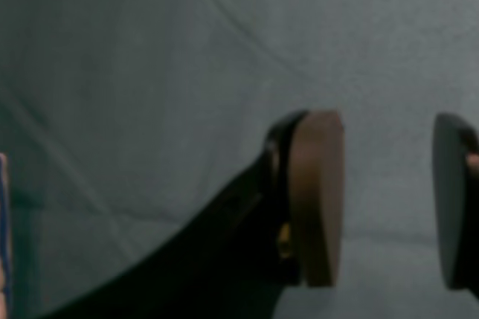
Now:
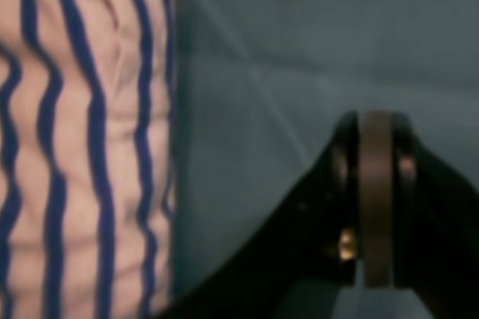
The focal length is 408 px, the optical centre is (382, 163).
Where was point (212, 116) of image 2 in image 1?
[64, 270]
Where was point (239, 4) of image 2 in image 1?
[95, 162]
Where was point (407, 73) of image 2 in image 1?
hidden
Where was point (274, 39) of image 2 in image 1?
[131, 193]
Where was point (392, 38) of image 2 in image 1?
hidden
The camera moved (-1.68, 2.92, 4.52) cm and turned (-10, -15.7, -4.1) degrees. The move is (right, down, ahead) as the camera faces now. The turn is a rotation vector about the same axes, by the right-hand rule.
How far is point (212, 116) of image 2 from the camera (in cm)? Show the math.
Match in image 1: (64, 270)
Lens distortion: small
Corrected for the turn = (64, 270) rotated by (10, 15.7, 4.1) degrees = (217, 171)
Disparity in y = 171 - 116 = 55 px
Pixels from centre = 171 - 163 = 8 px
Depth = (focal length × move down - pixels from centre × move ahead) / disparity = (408 × 2.92 - 8 × 4.52) / 55 = (1191.36 - 36.16) / 55 = 1155.2 / 55 = 21.0 cm
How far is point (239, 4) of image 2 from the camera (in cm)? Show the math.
Match in image 1: (95, 162)
Lens distortion: small
Corrected for the turn = (95, 162) rotated by (10, 15.7, 4.1) degrees = (238, 80)
Disparity in y = 80 - 4 = 76 px
Pixels from centre = 80 - 163 = -83 px
Depth = (focal length × move down - pixels from centre × move ahead) / disparity = (408 × 2.92 - (-83) × 4.52) / 76 = (1191.36 - (-375.16)) / 76 = 1566.52 / 76 = 20.6 cm
